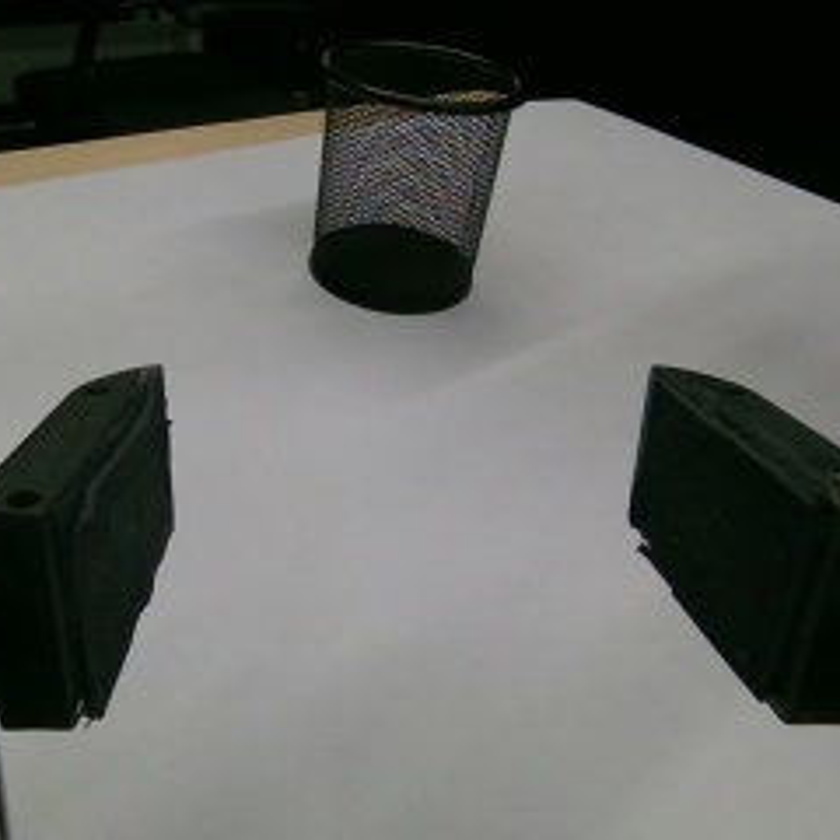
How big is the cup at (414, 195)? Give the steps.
Actual size ≈ 12.7 cm
Endpoints: (406, 314), (425, 48)
Size in pixels = √((425 - 406)² + (314 - 48)²) = 267 px
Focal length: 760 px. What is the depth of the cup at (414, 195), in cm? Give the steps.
Distance from the camera = focal length · actual size / size in pixels = 760 · 12.7 / 267 = 36.1 cm
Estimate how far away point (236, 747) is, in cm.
19.0
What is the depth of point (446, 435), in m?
0.29
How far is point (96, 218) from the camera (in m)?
0.40
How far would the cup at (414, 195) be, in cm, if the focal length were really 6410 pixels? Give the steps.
Distance from the camera = focal length · actual size / size in pixels = 6410 · 12.7 / 267 = 304.9 cm
